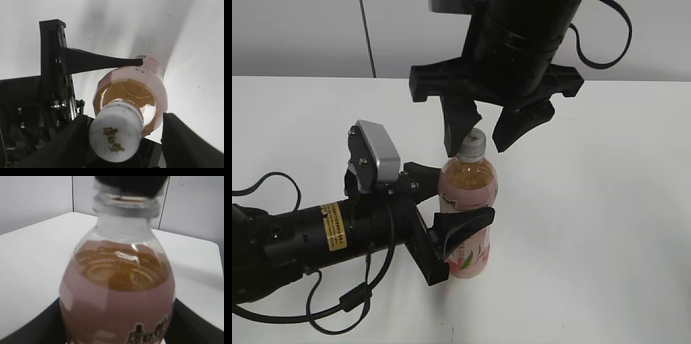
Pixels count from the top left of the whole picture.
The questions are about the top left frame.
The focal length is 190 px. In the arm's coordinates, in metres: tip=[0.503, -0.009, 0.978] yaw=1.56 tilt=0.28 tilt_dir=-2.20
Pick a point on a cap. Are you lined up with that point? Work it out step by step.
Cap: pixel (116, 136)
Going straight down, the gripper lands at: (125, 127)
Error right in the picture ≈ 0.000 m
Error up in the picture ≈ 0.005 m (measured parallel to the ground, though from here the point appears below the landing spot)
Picture right, in the arm's axes = (cos(yaw), sin(yaw)) = (cos(1.56), sin(1.56)) = (0.011, 1.000)
Picture up, in the arm's axes = (-sin(yaw), cos(yaw)) = (-1.000, 0.011)
Move = error right × picture right + error up × picture up = 0.000 × (0.011, 1.000) + 0.005 × (-1.000, 0.011) = (-0.005, 0.000) m
New position = tip + move = (0.503, -0.009) + (-0.005, 0.000) = (0.498, -0.009) m
Distance to move = √((-0.005)² + 0.000²) = 0.005 m
Lined up (within 0.02 m)? 0.005 < 0.02, so yes
